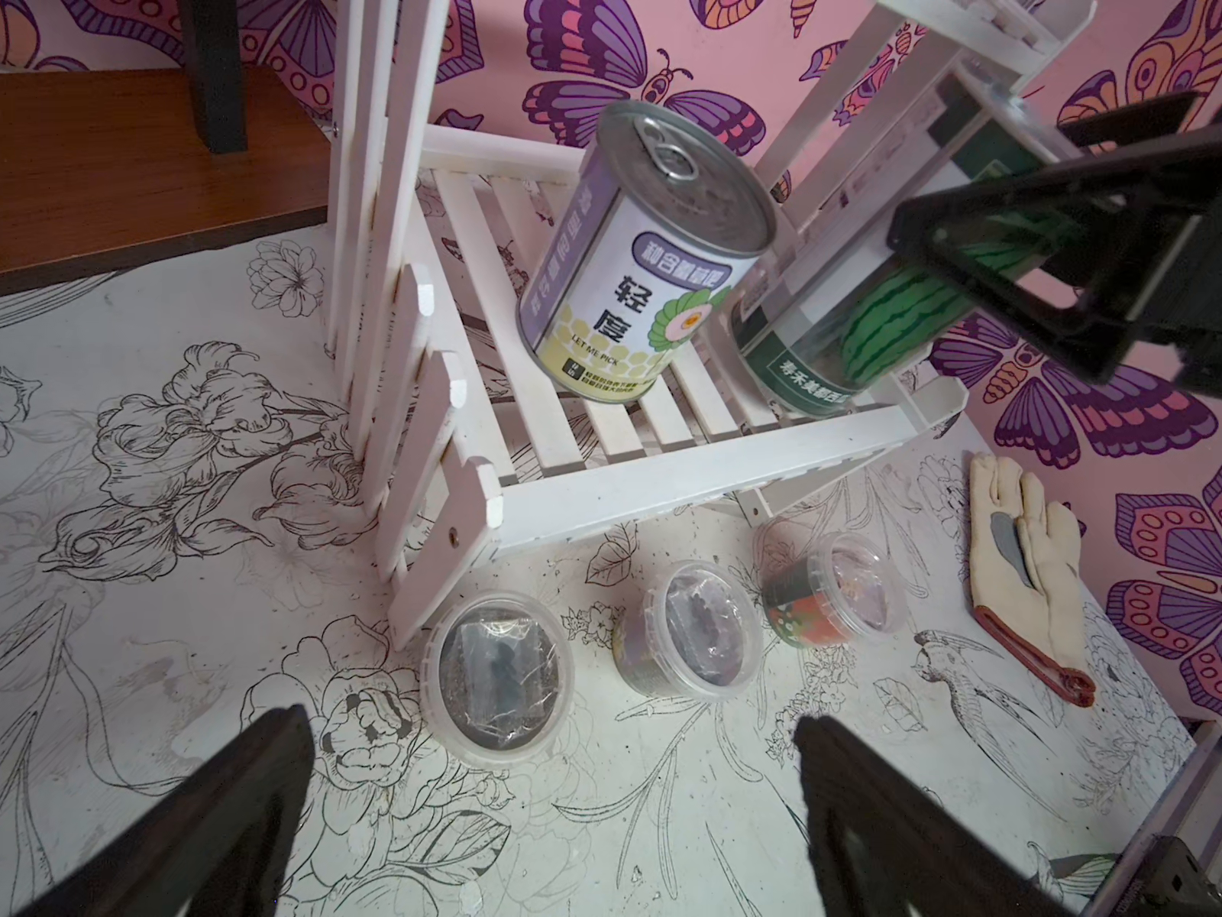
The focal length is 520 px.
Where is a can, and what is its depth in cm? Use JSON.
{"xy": [666, 227], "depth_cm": 16.2}
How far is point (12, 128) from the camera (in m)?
0.31
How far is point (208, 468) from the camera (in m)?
0.28
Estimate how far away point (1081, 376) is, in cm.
15.9
